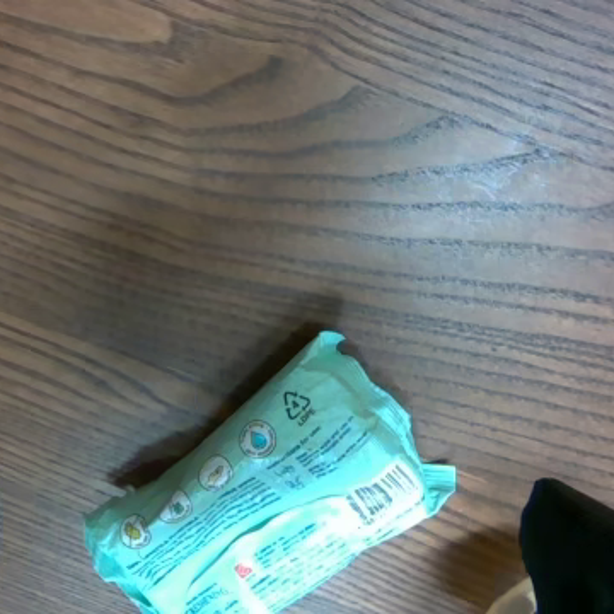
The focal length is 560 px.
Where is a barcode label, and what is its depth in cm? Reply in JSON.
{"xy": [379, 500], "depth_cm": 19.7}
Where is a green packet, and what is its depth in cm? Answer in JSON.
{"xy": [304, 483], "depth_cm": 19.3}
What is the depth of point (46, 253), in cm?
21.2
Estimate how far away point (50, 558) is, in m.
0.24
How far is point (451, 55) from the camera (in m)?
0.18
